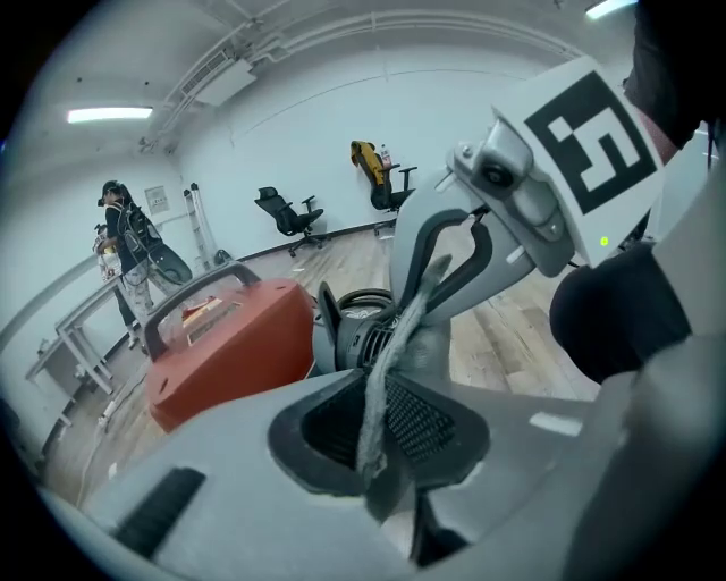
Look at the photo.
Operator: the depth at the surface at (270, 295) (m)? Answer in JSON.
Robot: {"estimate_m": 0.140}
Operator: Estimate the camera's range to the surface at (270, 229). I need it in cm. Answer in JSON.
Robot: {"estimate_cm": 275.5}
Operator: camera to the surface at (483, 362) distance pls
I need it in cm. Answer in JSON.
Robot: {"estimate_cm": 46.2}
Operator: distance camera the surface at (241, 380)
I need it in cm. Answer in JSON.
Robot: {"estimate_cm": 8.8}
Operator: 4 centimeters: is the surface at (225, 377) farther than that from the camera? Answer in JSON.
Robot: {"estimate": true}
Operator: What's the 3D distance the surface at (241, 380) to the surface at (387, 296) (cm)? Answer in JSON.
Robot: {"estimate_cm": 75.7}
